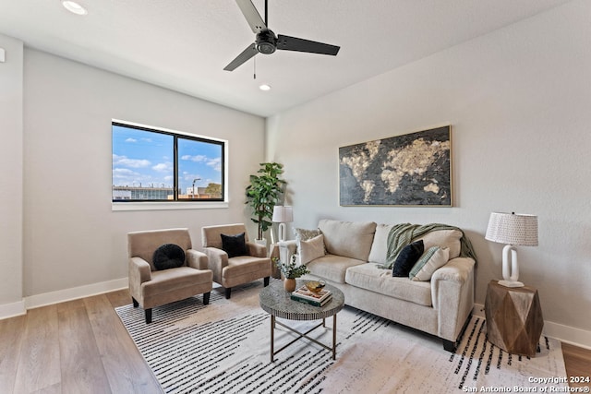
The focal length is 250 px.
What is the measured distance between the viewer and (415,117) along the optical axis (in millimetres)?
3234

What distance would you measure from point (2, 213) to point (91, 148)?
1.15 meters

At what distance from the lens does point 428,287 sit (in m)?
2.24

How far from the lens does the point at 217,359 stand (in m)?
2.03

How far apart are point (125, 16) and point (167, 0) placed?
538mm

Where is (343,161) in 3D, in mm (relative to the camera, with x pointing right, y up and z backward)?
(743, 548, -3984)

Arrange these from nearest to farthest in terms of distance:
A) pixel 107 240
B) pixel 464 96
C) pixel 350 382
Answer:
pixel 350 382 < pixel 464 96 < pixel 107 240

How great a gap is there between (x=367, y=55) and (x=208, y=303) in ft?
11.7

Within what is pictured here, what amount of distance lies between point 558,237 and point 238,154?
461 centimetres

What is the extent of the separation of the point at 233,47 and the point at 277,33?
1.83 ft

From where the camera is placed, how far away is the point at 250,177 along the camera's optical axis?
519 cm

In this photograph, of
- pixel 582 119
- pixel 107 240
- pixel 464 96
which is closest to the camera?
pixel 582 119

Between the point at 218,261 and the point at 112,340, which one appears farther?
the point at 218,261

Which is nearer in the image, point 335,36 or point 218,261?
point 335,36

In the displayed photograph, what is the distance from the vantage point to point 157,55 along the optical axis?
122 inches

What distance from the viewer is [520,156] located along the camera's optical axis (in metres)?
2.52

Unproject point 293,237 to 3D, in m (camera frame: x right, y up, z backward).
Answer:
(-0.04, -0.77, -4.82)

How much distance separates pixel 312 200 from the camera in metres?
4.48

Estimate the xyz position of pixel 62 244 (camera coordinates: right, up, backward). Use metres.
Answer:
(-2.92, -0.60, -3.19)

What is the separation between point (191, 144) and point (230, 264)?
94.8 inches

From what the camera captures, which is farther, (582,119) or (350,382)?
(582,119)

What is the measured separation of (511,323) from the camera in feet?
6.85

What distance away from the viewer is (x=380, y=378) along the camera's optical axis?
5.93 feet
